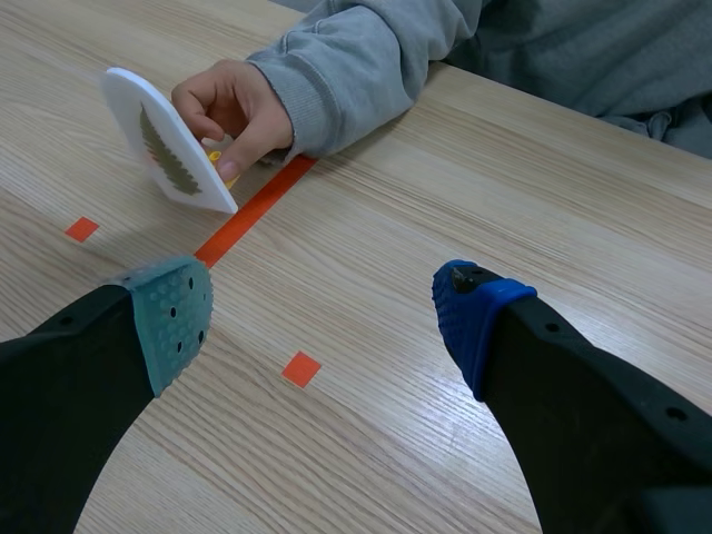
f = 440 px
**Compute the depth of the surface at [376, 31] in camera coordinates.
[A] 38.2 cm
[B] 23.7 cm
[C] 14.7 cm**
[A]

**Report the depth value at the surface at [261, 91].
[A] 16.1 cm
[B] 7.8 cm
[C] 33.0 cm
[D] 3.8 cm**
[C]

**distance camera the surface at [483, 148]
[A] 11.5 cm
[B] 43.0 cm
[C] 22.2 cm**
[B]

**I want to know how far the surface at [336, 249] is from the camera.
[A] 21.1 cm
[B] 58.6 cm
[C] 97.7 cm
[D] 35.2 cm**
[D]

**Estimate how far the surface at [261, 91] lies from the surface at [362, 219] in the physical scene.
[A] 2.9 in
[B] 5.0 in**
[B]

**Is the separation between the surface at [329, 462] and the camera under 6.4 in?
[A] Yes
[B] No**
[B]

